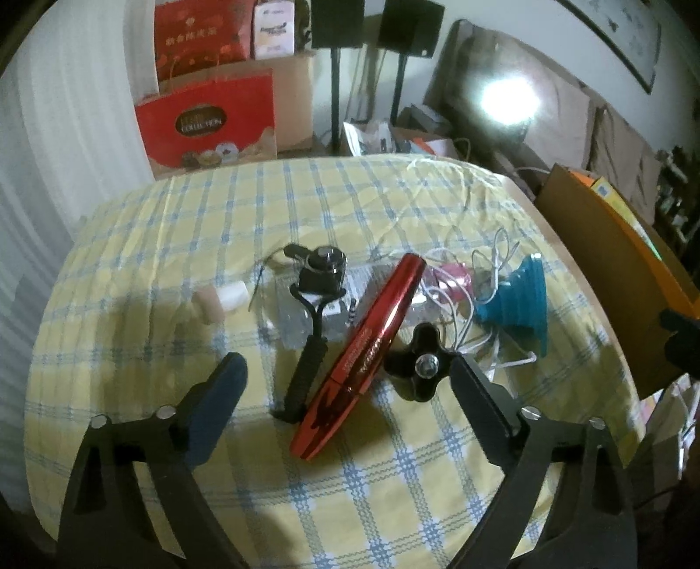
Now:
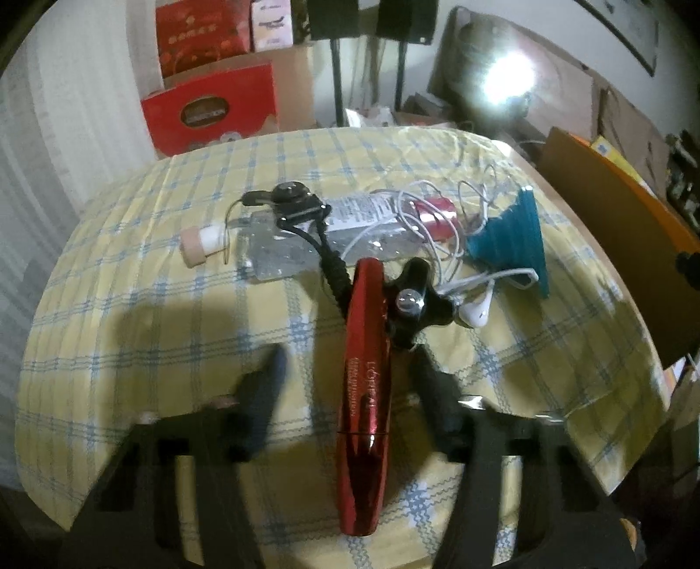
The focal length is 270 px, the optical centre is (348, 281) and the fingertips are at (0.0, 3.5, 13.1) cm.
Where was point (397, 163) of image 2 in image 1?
[408, 207]
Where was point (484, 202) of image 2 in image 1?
[495, 269]
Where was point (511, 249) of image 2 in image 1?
[516, 313]
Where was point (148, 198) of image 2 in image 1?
[148, 230]
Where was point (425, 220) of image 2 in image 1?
[442, 288]
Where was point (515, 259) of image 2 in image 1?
[519, 321]
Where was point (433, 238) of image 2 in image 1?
[449, 304]
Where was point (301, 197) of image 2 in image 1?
[337, 267]
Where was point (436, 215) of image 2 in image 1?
[451, 283]
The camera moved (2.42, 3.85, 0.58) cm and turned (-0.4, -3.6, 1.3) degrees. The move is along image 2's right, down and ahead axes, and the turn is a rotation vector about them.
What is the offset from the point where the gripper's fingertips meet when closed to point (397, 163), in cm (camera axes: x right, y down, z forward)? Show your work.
Match in image 1: (408, 207)
Lens distortion: too large to triangulate
Depth by eye ≈ 23.4 cm
Right of the camera ≈ 4.7 cm
Down from the camera ≈ -11.1 cm
Offset = (right, down, depth) - fingertips = (4.7, -11.1, 23.4) - (0.0, 3.5, 13.1) = (4.7, -14.6, 10.3) cm
Between the fingers? no
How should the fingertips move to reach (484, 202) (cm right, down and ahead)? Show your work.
Match in image 1: (495, 269)
Lens distortion: too large to triangulate
Depth by eye ≈ 15.3 cm
Right of the camera ≈ 8.8 cm
Down from the camera ≈ -5.1 cm
Offset = (right, down, depth) - fingertips = (8.8, -5.1, 15.3) - (0.0, 3.5, 13.1) = (8.8, -8.6, 2.2) cm
Between the fingers? no
